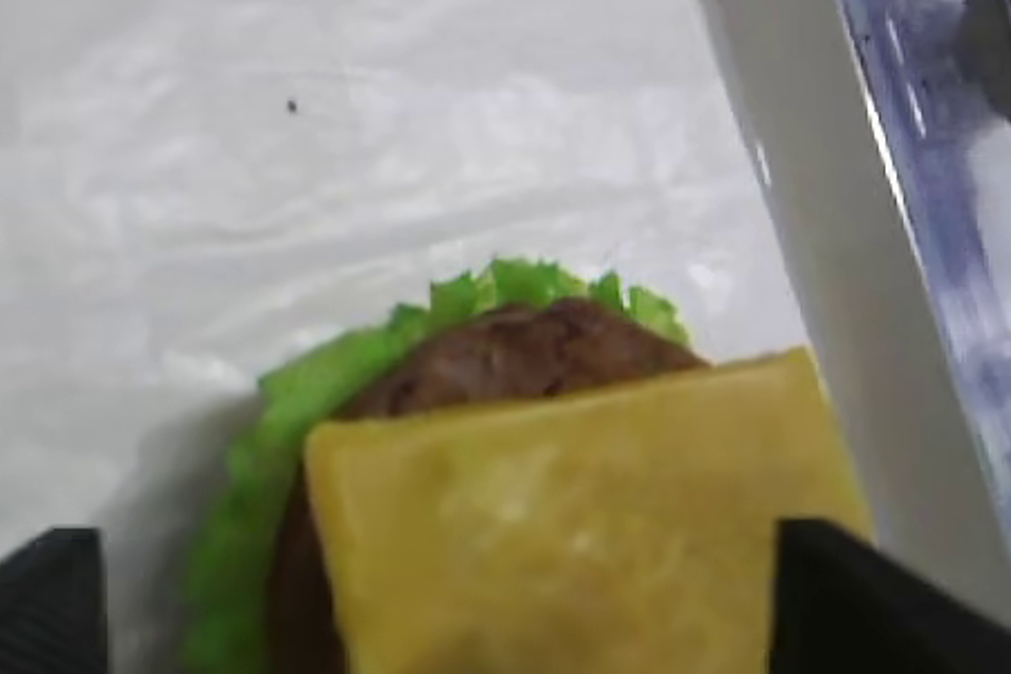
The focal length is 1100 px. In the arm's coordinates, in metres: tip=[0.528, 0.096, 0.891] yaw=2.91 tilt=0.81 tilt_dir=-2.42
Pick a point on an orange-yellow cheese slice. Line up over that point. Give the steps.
Orange-yellow cheese slice: pixel (552, 567)
Spot straight below the gripper: (356, 606)
Gap right in the image ≈ 0.028 m
Gap up in the image ≈ 0.006 m
Image right, in the arm's axes = (cos(yaw), sin(yaw)) = (cos(2.91), sin(2.91)) = (-0.973, 0.230)
Image up, in the arm's axes = (-sin(yaw), cos(yaw)) = (-0.230, -0.973)
Move = gap right * image right + gap up * image up = 0.028 * (-0.973, 0.230) + 0.006 * (-0.230, -0.973) = (-0.029, 0.001) m
Goal = tip + move = (0.528, 0.096) + (-0.029, 0.001) = (0.499, 0.097) m
Distance to move = sqrt((-0.029)^2 + 0.001^2) = 0.029 m
Already lined up (within 0.02 m)? 0.029 >= 0.02, so no
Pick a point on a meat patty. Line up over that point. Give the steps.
Meat patty: pixel (577, 343)
Spot straight below the gripper: (356, 606)
Gap right in the image ≈ 0.036 m
Gap up in the image ≈ 0.039 m
Image right, in the arm's axes = (cos(yaw), sin(yaw)) = (cos(2.91), sin(2.91)) = (-0.973, 0.230)
Image up, in the arm's axes = (-sin(yaw), cos(yaw)) = (-0.230, -0.973)
Move = gap right * image right + gap up * image up = 0.036 * (-0.973, 0.230) + 0.039 * (-0.230, -0.973) = (-0.044, -0.030) m
Goal = tip + move = (0.528, 0.096) + (-0.044, -0.030) = (0.484, 0.066) m
Distance to move = sqrt((-0.044)^2 + (-0.030)^2) = 0.053 m
Already lined up (within 0.02 m)? 0.053 >= 0.02, so no
